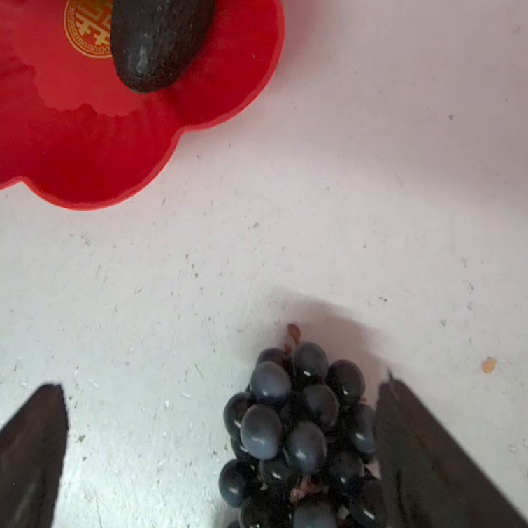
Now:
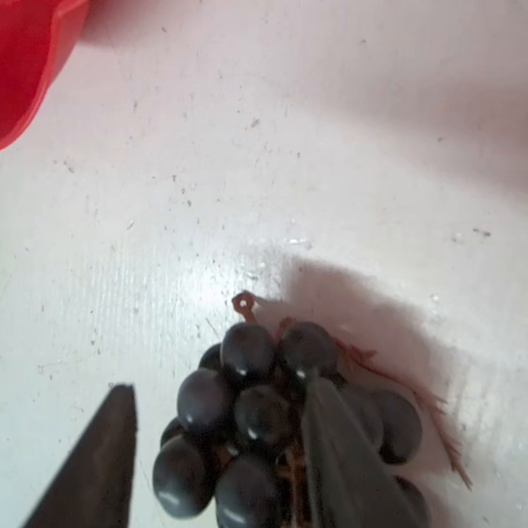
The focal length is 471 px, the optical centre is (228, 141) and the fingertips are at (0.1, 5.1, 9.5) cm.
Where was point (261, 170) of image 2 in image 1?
[255, 255]
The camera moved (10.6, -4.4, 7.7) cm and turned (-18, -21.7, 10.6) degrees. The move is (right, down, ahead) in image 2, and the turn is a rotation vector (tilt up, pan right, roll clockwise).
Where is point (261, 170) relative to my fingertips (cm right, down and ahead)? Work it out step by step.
Match in image 1: (255, 255)
Lens distortion: small
With the camera's turn undone = (255, 255) rotated by (18, 21.7, -10.6) degrees = (454, 83)
Shift in x = 454 − 261 = 193 px
Pixels from centre = 454 − 228 = 226 px
Depth = (focal length × move right − pixels from centre × move ahead) ÷ shift = (471 × 10.6 − 226 × 7.7) ÷ 193 = (4992.6 − 1740.2) ÷ 193 = 3252.4 ÷ 193 = 16.9 cm
Right of the camera = (x − centre x) × depth ÷ focal length = (261 − 228) × 16.9 ÷ 471 = 1.2 cm
Down from the camera = (y − centre y) × depth ÷ focal length = (170 − 141) × 16.9 ÷ 471 = 1.0 cm
Offset = (right, down, depth) − fingertips = (1.2, 1.0, 16.9) − (0.1, 5.1, 9.5) = (1.1, -4.1, 7.4) cm
Between the fingers? no
